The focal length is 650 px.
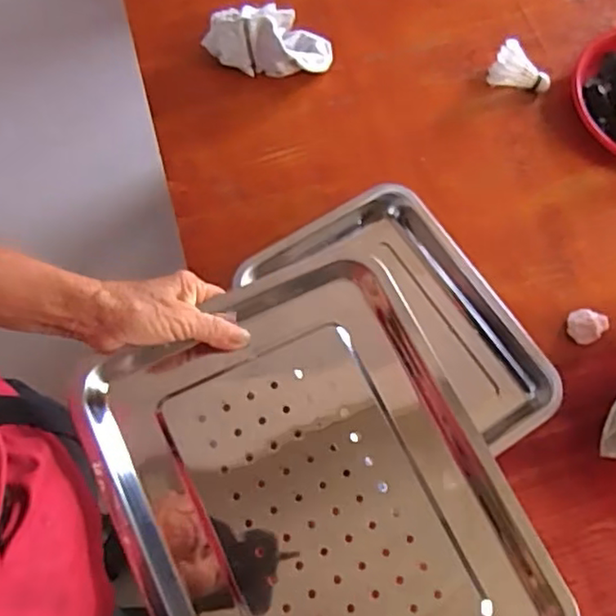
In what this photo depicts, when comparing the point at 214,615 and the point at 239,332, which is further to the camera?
the point at 239,332

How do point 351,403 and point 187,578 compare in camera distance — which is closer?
point 187,578

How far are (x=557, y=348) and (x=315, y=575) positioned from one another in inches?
18.82

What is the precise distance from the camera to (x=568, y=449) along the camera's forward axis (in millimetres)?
752

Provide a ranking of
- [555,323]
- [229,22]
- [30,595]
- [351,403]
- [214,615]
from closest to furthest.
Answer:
[30,595] < [214,615] < [351,403] < [555,323] < [229,22]

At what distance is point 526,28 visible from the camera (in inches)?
38.18

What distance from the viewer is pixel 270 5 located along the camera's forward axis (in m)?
0.932

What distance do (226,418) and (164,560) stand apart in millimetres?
107

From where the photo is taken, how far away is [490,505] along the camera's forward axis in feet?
1.596

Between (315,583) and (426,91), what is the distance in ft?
2.368

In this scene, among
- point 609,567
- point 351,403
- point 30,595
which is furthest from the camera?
point 609,567

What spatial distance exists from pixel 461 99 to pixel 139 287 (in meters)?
0.639

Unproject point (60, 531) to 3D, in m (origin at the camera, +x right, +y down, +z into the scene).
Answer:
(-0.162, 0.147, 0.434)

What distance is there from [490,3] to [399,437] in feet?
2.597

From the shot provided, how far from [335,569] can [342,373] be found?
0.473 feet

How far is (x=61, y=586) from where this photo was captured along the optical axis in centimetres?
41.7

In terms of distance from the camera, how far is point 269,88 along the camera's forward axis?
3.089 feet

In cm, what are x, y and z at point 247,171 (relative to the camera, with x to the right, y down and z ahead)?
(-8.0, -18.3, 88.6)

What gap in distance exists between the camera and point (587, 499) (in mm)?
730

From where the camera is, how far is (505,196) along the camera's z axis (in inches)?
33.98

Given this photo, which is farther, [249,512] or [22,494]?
[249,512]

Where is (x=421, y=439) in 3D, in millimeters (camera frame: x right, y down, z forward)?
(88, 103, 501)

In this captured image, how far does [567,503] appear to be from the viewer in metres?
0.728
